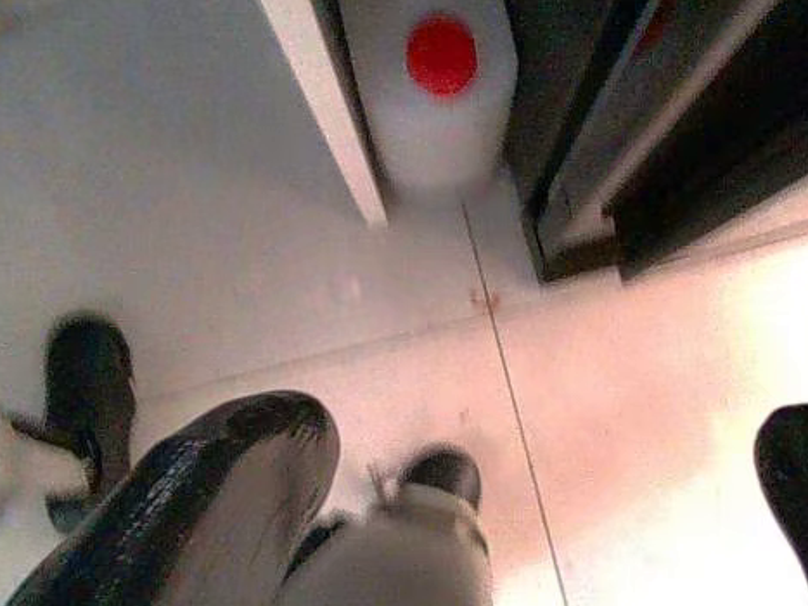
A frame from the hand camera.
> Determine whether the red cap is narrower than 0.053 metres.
yes
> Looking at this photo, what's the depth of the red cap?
Depth: 0.409 metres.
